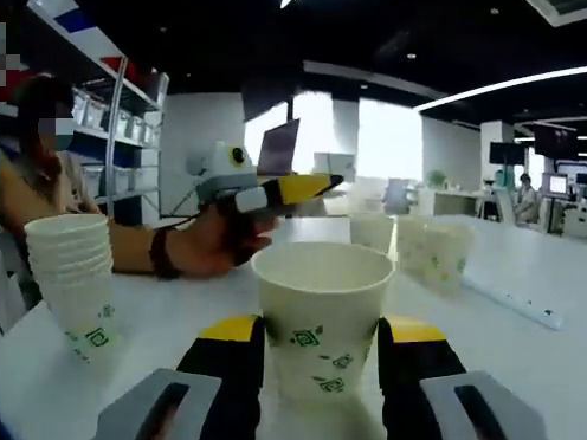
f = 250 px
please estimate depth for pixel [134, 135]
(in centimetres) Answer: 225
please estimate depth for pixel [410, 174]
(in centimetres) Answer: 505
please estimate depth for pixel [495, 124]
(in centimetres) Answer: 444
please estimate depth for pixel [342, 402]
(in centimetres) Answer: 13
